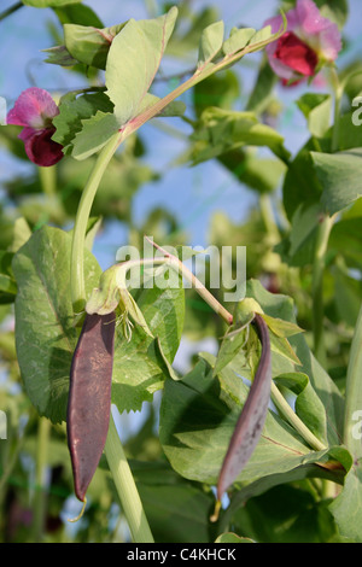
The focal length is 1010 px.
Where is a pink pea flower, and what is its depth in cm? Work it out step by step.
Pixel: (36, 126)
Edges: (28, 88), (47, 165)
Size in the image = √((47 − 28)² + (165 − 88)²) = 79 px
True size ≈ 3.4 cm
Depth = focal length × true size ÷ size in the image = 1010 × 3.4 ÷ 79 = 43.5 cm
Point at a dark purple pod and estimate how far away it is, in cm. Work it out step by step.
Pixel: (91, 397)
Edges: (79, 498), (98, 315)
Size in the image = √((98 − 79)² + (498 − 315)²) = 184 px
True size ≈ 6.4 cm
Depth = focal length × true size ÷ size in the image = 1010 × 6.4 ÷ 184 = 35.1 cm
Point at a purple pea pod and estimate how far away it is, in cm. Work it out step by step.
Pixel: (247, 418)
Edges: (214, 519), (264, 321)
Size in the image = √((264 − 214)² + (519 − 321)²) = 204 px
True size ≈ 6.6 cm
Depth = focal length × true size ÷ size in the image = 1010 × 6.6 ÷ 204 = 32.7 cm
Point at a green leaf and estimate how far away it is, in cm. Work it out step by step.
Pixel: (46, 319)
Edges: (46, 415), (48, 227)
Size in the image = √((48 − 46)² + (415 − 227)²) = 188 px
True size ≈ 8.0 cm
Depth = focal length × true size ÷ size in the image = 1010 × 8.0 ÷ 188 = 43.0 cm
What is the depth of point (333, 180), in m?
0.485
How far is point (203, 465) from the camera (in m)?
0.412
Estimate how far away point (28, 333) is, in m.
0.427
